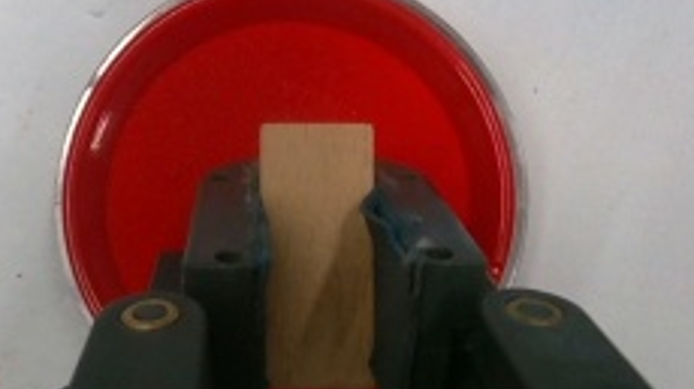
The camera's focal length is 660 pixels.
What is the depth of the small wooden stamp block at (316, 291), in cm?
9.8
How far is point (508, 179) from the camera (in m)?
0.10
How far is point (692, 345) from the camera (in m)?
0.12
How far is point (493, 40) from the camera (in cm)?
12.0
